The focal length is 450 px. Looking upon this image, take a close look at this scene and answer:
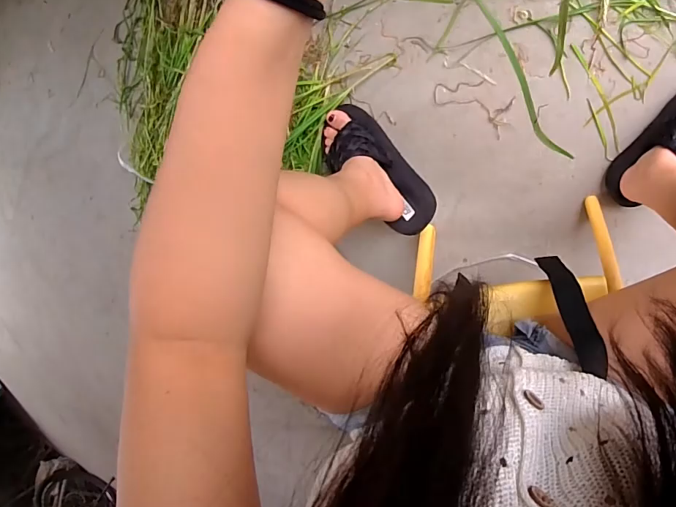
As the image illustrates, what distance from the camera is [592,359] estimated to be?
36.2 centimetres

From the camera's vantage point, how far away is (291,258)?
1.125ft

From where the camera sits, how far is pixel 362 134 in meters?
0.689

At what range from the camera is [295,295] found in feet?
1.105

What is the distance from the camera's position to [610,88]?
56.1 cm

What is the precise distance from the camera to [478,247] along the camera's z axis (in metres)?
0.769

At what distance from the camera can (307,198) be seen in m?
0.413

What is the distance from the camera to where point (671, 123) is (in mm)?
497

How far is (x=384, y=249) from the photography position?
2.715ft
